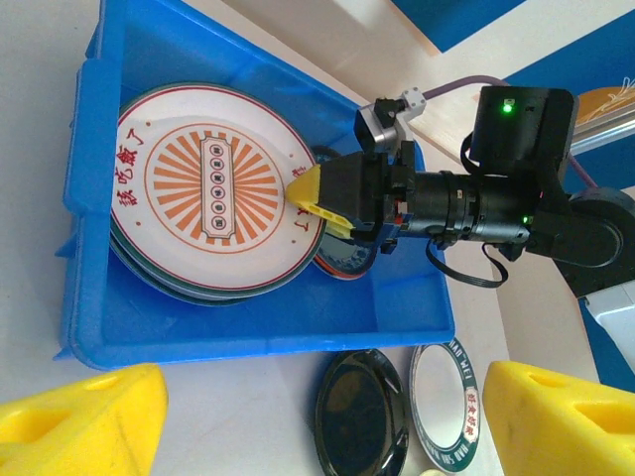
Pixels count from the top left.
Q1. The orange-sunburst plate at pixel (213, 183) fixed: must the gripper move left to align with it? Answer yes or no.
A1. yes

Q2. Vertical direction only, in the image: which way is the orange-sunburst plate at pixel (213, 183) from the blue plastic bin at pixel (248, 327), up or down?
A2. up

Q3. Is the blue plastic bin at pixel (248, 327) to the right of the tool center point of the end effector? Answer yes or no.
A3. no

